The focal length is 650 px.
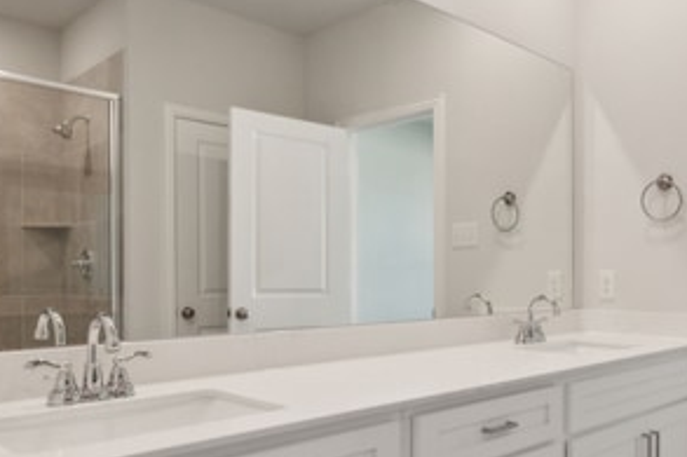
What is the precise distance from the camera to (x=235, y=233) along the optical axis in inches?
68.3

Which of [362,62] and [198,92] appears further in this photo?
[362,62]

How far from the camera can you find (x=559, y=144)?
2.68 m

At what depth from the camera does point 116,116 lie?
5.15 feet

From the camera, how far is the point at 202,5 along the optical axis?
1750mm

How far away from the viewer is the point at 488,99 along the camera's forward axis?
2427 mm

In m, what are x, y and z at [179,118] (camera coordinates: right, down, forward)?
(-0.38, -0.26, 1.67)

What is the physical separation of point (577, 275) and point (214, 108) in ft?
5.56

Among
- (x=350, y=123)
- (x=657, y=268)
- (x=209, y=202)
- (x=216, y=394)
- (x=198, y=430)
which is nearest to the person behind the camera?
(x=198, y=430)

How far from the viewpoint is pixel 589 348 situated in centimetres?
216

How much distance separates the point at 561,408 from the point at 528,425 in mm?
145

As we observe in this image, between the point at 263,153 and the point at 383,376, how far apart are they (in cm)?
68

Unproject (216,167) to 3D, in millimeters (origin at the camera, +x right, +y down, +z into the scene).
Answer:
(-307, -146, 1718)

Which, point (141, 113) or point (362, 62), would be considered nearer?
point (141, 113)

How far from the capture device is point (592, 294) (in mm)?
2613

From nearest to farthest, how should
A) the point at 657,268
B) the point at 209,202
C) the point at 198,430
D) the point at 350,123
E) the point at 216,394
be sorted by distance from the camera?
the point at 198,430 < the point at 216,394 < the point at 209,202 < the point at 350,123 < the point at 657,268

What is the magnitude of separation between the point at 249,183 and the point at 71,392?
0.70 meters

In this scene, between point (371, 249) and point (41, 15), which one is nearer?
point (41, 15)

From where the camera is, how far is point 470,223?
2.35 m

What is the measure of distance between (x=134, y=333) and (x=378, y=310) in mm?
767

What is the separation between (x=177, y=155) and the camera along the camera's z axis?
1657 millimetres

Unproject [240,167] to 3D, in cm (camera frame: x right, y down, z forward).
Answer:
(-26, -15, 177)

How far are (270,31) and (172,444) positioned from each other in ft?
4.04
